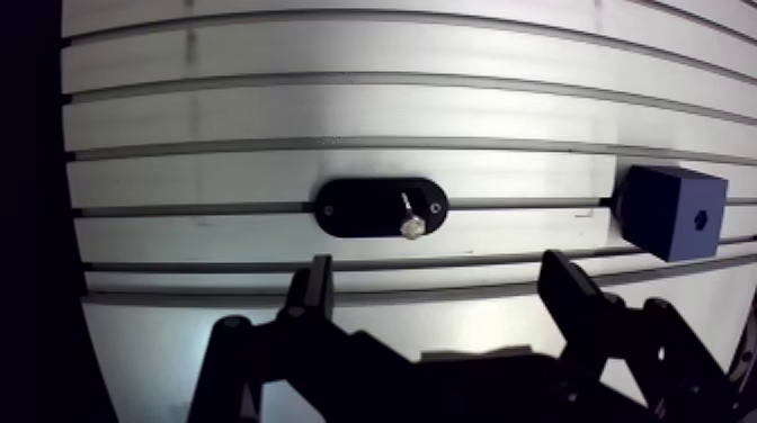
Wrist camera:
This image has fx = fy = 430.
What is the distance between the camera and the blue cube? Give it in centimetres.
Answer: 30.5
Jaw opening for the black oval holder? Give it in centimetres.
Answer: 4.5
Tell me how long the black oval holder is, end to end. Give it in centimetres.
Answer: 10.8
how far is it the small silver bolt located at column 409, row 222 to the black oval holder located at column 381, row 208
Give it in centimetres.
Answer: 4.2
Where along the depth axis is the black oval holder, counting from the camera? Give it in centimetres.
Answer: 32.9
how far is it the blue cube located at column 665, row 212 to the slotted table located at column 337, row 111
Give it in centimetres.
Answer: 28.9
